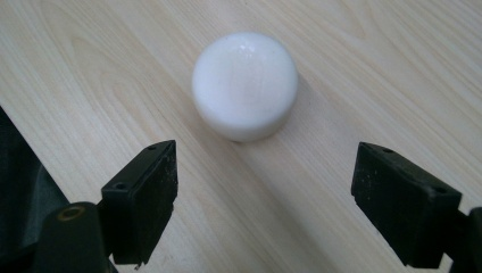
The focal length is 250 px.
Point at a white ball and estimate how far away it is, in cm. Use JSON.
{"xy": [244, 76], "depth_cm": 14.3}
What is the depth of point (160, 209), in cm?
8.0
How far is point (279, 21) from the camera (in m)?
0.19
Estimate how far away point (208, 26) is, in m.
0.19
